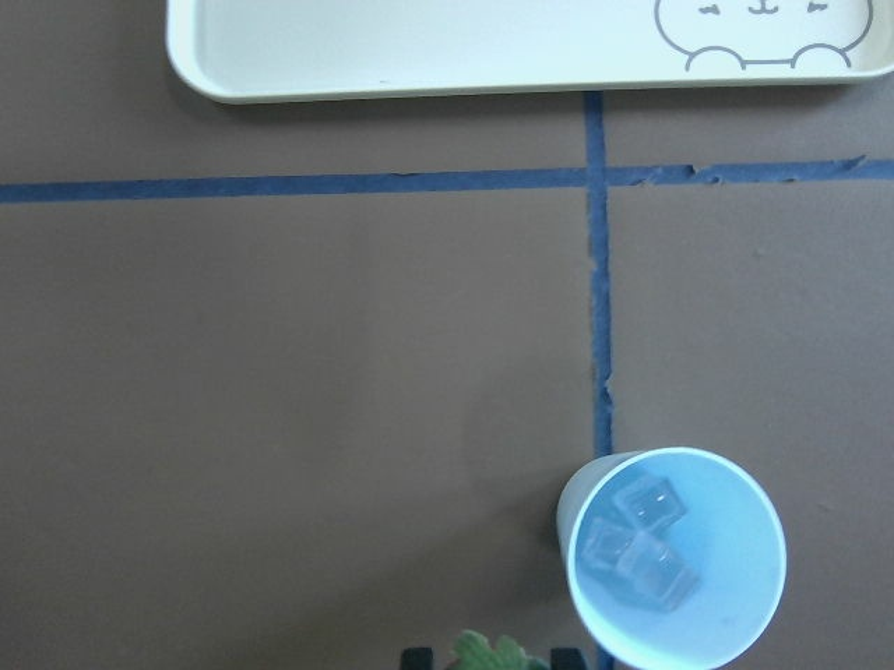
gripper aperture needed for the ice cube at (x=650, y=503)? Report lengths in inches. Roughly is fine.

1 in

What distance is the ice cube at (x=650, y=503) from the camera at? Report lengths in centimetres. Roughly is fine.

27 cm

